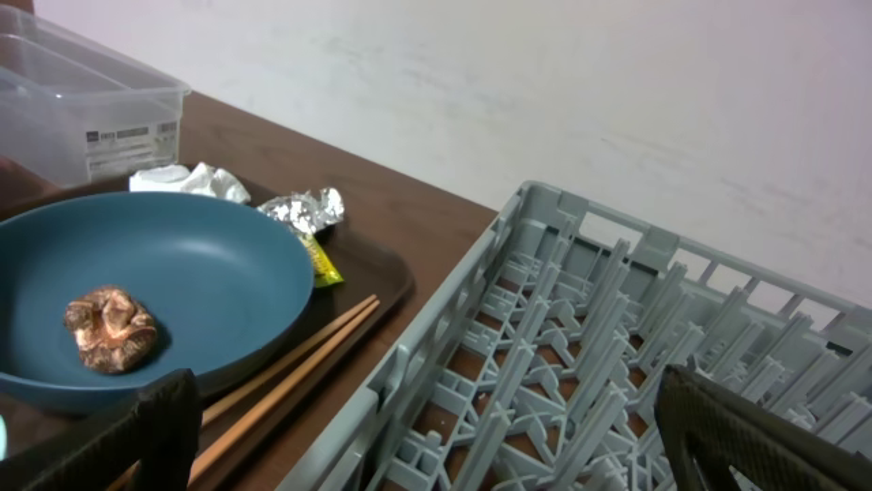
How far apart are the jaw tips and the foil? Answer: 14.6 inches from the fingertips.
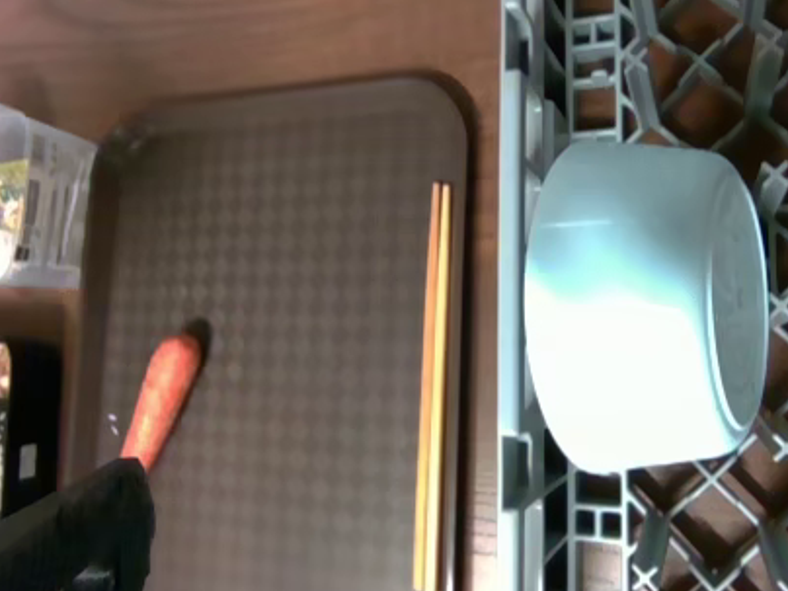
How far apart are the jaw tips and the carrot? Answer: 15.2 inches from the fingertips.
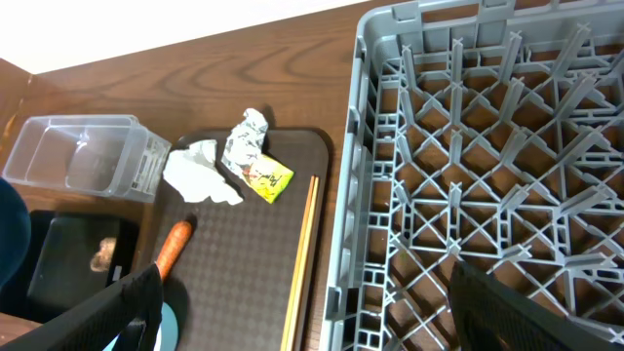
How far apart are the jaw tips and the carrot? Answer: 17.1 inches from the fingertips.
